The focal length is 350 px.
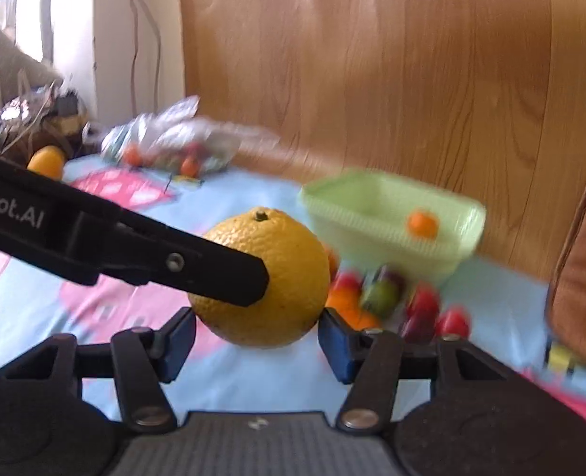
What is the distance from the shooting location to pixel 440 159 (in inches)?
15.75

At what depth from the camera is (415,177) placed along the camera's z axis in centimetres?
43.0

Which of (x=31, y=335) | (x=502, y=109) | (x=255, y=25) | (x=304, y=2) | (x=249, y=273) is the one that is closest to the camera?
(x=249, y=273)

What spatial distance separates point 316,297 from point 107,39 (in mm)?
786

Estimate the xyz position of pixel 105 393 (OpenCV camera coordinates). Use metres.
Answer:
(-0.103, 0.089, 0.165)

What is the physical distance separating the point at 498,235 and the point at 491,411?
0.381 metres

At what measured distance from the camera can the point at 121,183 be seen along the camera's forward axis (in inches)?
17.86

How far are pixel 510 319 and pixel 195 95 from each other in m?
0.655

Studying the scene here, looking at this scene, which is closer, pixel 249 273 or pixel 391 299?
pixel 249 273

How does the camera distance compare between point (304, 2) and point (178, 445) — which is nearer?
point (178, 445)

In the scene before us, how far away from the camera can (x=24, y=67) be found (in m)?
0.556

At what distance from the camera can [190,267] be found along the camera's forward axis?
0.093 meters

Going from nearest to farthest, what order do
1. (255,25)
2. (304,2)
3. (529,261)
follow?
(529,261), (304,2), (255,25)

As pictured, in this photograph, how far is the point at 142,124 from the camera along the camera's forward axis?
50.7 centimetres

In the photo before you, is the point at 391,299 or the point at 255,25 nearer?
the point at 391,299

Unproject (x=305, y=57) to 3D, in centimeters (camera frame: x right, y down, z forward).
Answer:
(2.3, -25.8, 46.1)

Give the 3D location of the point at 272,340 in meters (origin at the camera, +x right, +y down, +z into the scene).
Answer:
(-0.007, 0.035, 0.119)

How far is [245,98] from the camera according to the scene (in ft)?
1.879

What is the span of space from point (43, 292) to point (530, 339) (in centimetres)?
39.9

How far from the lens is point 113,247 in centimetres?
8.7

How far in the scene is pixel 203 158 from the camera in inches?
20.00

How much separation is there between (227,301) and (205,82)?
0.628m

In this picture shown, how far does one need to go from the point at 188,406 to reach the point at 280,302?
0.346 ft
